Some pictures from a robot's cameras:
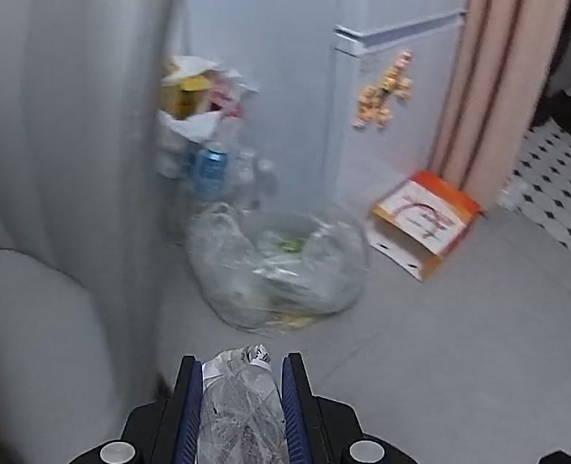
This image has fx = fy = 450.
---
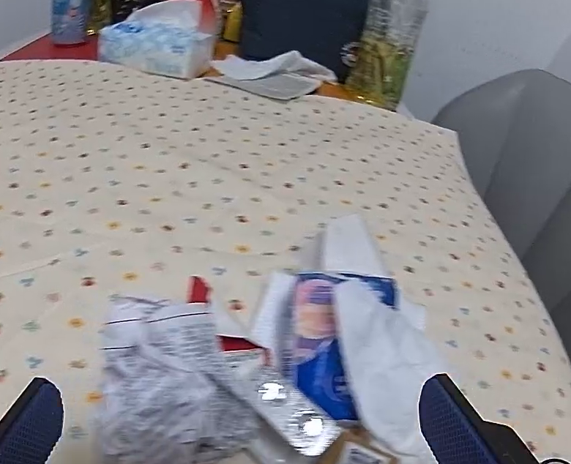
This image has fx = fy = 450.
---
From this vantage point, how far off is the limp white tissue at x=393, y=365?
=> 20.0 cm
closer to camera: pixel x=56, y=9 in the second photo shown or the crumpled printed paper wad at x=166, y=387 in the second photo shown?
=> the crumpled printed paper wad at x=166, y=387 in the second photo shown
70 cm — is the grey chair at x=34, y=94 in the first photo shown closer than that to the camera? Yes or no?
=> yes
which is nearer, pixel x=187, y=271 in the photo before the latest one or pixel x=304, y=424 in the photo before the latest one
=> pixel x=304, y=424 in the photo before the latest one
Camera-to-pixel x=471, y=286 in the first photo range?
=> 110.2 cm
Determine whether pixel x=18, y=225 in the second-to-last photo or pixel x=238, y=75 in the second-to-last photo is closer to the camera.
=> pixel x=18, y=225 in the second-to-last photo
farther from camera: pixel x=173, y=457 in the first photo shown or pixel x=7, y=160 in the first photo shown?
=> pixel x=7, y=160 in the first photo shown
